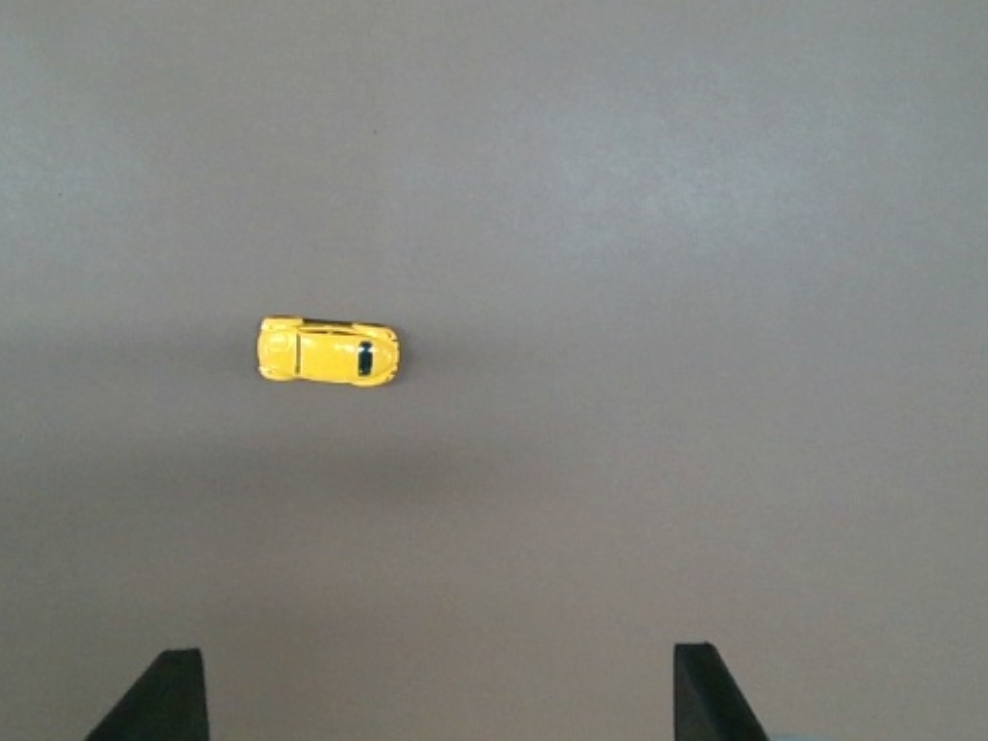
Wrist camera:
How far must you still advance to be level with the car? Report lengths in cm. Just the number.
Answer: 42.2
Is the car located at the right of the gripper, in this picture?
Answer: no
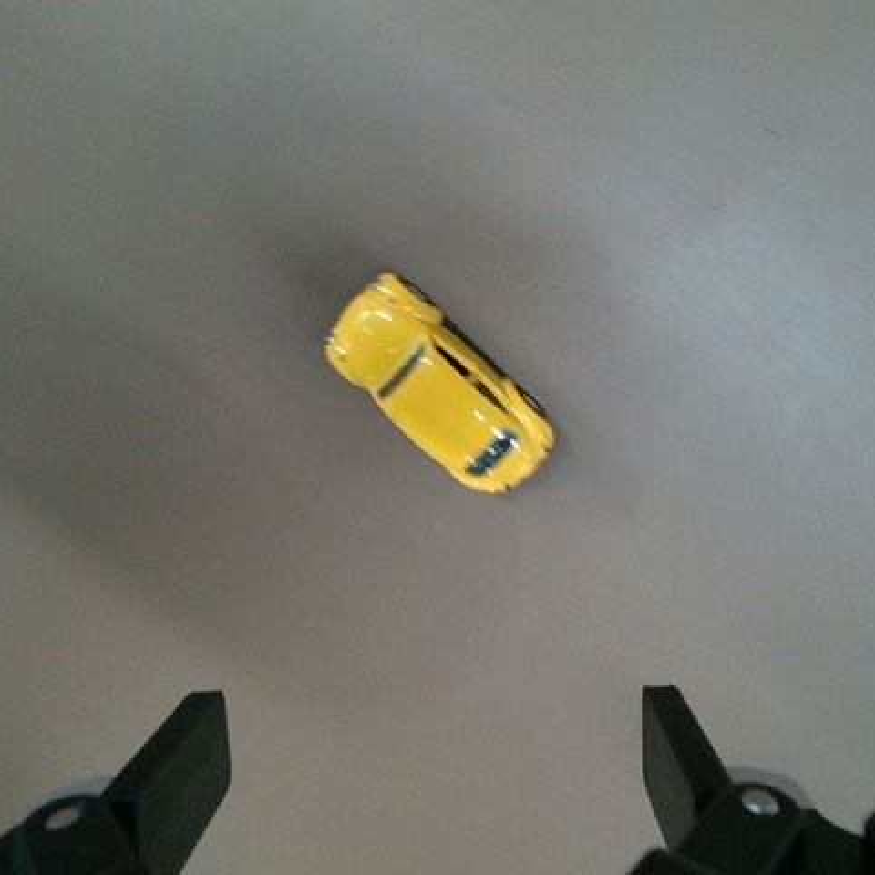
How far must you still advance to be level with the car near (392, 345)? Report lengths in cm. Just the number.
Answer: 13.1
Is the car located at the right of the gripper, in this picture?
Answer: no
